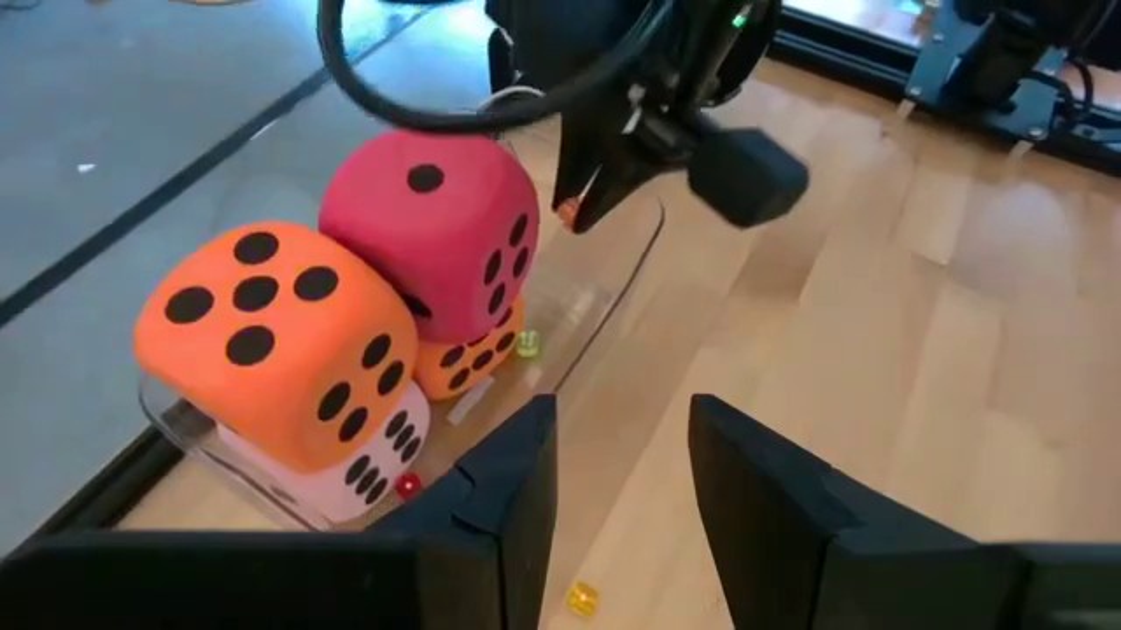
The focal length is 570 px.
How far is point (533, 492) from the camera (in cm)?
7.6
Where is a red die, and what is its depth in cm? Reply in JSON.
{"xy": [430, 202], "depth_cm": 24.7}
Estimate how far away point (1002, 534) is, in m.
0.344
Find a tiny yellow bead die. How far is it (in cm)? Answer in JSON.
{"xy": [582, 595], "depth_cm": 31.1}
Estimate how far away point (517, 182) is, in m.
0.263
